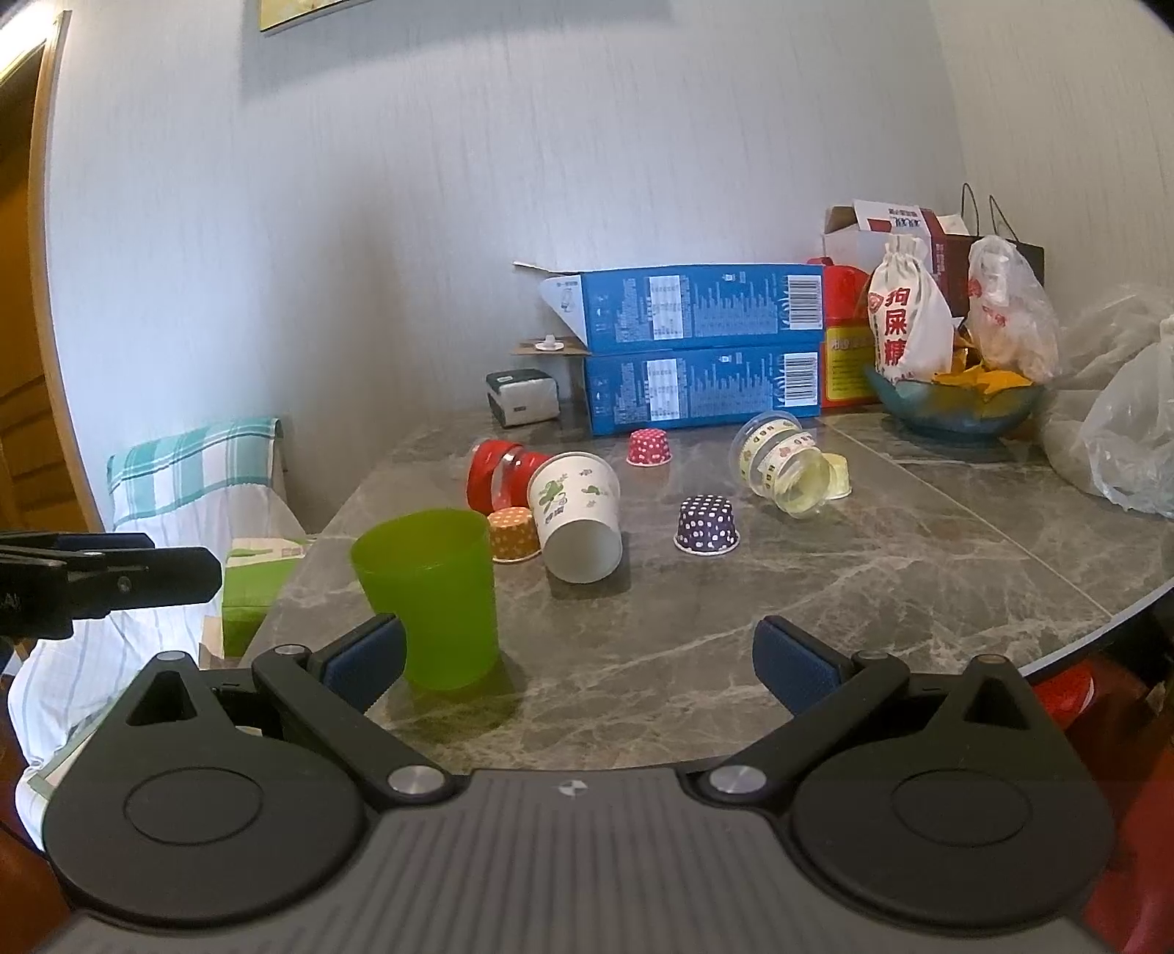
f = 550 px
Query: Relative position in the image: is the green plastic cup located at (446,574) right or left of the bowl located at (927,409)?
Result: left
Query: If the white paper cup located at (572,494) marks the destination, how far should the green plastic cup located at (446,574) travel left/right, up/down and forward/back as the camera sees it?
Result: right by 6 centimeters, up by 4 centimeters, forward by 12 centimeters
Query: If the bowl located at (927,409) is the reference, is the green plastic cup located at (446,574) closer to the camera or farther away?
Result: closer
Query: Is the gripper opening of 13 centimeters wide enough to fit around the white paper cup located at (572,494)?
Result: yep
Query: Tell me whether the green plastic cup located at (446,574) needs to go down or up in the image to reach the bowl located at (927,409).
Result: up
